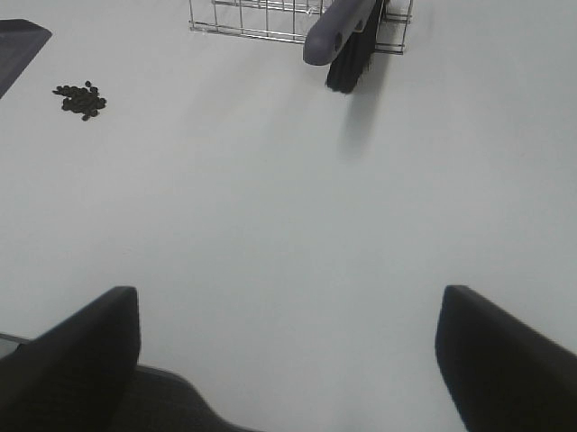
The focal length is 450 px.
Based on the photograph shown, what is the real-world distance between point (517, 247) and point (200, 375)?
0.28 metres

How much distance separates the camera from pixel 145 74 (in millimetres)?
550

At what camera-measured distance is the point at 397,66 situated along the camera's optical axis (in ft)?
1.84

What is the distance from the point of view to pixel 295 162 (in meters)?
0.46

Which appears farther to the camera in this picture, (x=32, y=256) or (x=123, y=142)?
(x=123, y=142)

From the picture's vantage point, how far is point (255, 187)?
43.9 centimetres

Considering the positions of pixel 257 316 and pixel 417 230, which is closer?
pixel 257 316

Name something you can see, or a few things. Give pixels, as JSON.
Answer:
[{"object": "wire rack", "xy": [271, 20]}]

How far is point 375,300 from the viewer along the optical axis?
366 mm

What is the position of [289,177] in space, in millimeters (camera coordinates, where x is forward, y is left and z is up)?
(447, -1, 23)

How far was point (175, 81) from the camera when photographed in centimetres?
54.2

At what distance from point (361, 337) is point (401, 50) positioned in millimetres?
389

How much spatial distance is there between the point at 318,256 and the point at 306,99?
0.693 feet

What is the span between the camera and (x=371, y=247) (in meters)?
0.40

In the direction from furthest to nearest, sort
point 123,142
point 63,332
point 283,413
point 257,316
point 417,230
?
point 123,142, point 417,230, point 257,316, point 283,413, point 63,332

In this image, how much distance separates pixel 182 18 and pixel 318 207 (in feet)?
1.22

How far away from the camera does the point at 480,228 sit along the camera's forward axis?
0.41m

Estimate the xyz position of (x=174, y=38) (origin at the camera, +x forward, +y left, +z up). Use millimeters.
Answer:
(598, 150, 214)
